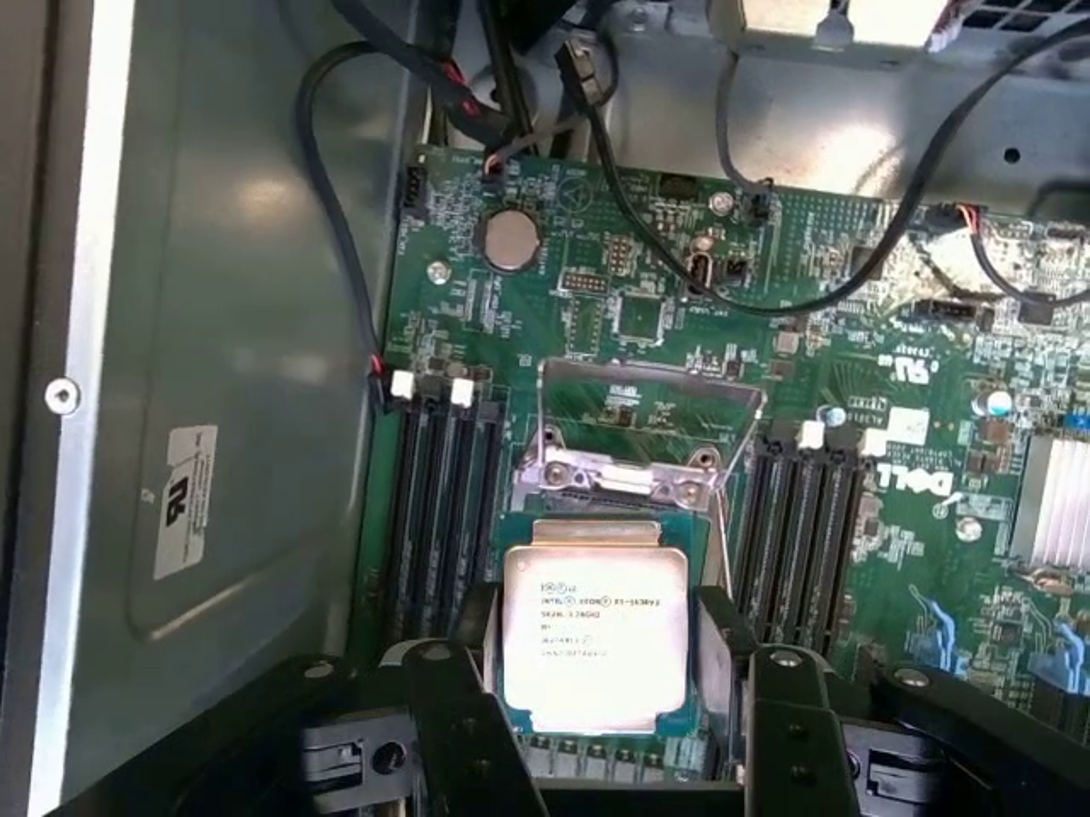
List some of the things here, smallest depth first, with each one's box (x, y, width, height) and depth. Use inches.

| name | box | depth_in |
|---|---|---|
| black cable | [332, 0, 179, 148] | 8.0 |
| black cable | [969, 226, 121, 82] | 8.3 |
| silver heat sink | [1012, 436, 78, 134] | 8.6 |
| black RAM slot | [770, 451, 56, 192] | 9.1 |
| black RAM slot | [732, 439, 45, 179] | 9.1 |
| metal CPU socket bracket | [513, 357, 253, 155] | 9.2 |
| black cable | [715, 51, 57, 145] | 9.3 |
| black cable | [477, 0, 56, 136] | 9.4 |
| green motherboard | [356, 148, 734, 560] | 9.4 |
| black RAM slot | [468, 403, 38, 181] | 9.5 |
| black RAM slot | [410, 407, 48, 231] | 9.6 |

